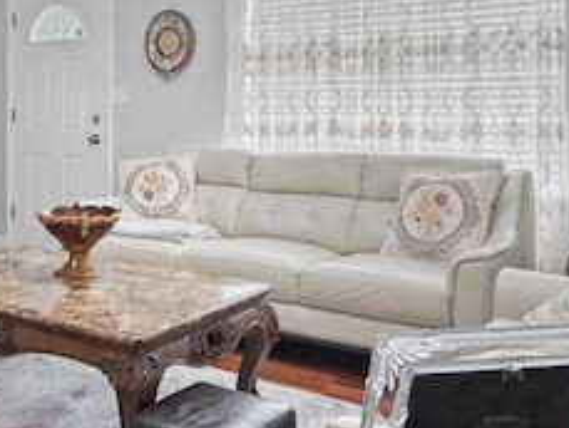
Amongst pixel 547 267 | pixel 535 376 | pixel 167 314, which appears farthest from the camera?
pixel 547 267

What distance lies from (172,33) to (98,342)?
3.15 m

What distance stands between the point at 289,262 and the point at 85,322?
145 centimetres

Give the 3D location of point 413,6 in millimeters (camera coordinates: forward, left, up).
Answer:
(4211, -684, 1132)

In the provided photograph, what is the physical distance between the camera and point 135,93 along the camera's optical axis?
527 centimetres

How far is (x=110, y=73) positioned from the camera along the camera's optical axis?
17.5 feet

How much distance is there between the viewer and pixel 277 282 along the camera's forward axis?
365cm

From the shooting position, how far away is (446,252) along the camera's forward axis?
148 inches

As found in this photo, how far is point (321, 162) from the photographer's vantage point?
4.36 meters

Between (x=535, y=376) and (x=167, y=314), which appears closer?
(x=535, y=376)

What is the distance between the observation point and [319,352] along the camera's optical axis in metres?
3.91

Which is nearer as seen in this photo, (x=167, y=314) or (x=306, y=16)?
(x=167, y=314)

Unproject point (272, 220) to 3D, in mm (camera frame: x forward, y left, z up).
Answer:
(4360, 88, -22)

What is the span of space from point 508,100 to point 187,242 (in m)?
1.79

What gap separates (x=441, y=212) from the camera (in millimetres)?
3820

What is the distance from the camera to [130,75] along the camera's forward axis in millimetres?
5266

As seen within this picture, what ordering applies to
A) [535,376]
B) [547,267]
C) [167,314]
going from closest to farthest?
1. [535,376]
2. [167,314]
3. [547,267]

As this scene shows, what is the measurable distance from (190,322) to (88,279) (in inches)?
23.9

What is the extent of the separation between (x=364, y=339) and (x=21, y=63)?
144 inches

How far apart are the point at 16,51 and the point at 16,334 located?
151 inches

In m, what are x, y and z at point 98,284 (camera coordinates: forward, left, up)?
(2.87, 0.70, -0.26)

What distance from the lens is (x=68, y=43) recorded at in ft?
18.0
